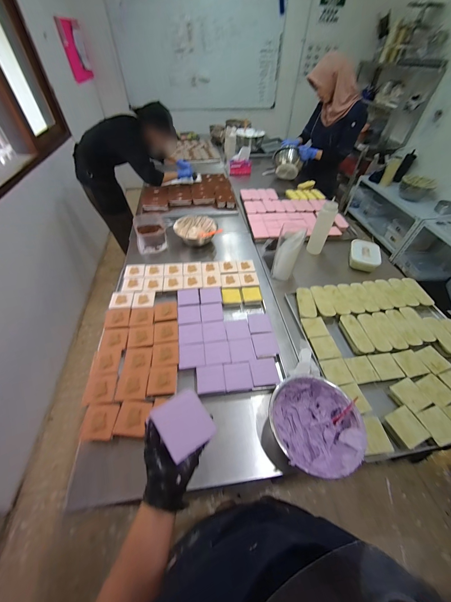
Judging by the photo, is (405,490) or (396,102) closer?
(405,490)

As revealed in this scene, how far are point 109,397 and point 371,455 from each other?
2.340 ft

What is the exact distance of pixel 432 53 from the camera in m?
1.699

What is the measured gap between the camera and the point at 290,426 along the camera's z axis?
625 mm

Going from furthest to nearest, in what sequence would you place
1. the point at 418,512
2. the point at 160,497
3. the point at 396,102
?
the point at 396,102
the point at 418,512
the point at 160,497

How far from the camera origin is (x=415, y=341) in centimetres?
77.9

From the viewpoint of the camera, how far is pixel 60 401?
1.270 meters

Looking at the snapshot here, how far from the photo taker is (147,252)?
1.116 m

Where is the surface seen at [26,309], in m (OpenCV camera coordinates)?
(-1.076, 0.048, 1.222)

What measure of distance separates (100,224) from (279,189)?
1.602 m

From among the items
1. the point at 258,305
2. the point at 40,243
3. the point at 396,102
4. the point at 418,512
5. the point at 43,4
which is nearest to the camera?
the point at 258,305

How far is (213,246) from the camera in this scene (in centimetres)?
120.8

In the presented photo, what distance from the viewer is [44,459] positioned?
3.553 ft

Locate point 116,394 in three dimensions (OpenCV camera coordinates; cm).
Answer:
(-30.8, 26.3, 63.5)

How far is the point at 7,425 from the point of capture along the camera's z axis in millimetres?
1041

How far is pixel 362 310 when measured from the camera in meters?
0.862

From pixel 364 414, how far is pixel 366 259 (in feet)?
2.323

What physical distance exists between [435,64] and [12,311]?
3277 mm

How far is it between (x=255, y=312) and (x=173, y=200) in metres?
0.975

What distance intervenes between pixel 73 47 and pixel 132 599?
3027 mm

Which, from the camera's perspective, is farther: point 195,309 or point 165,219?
point 165,219

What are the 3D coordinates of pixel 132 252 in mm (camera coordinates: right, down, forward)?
(-480, -250, 1164)

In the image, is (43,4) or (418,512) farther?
(43,4)
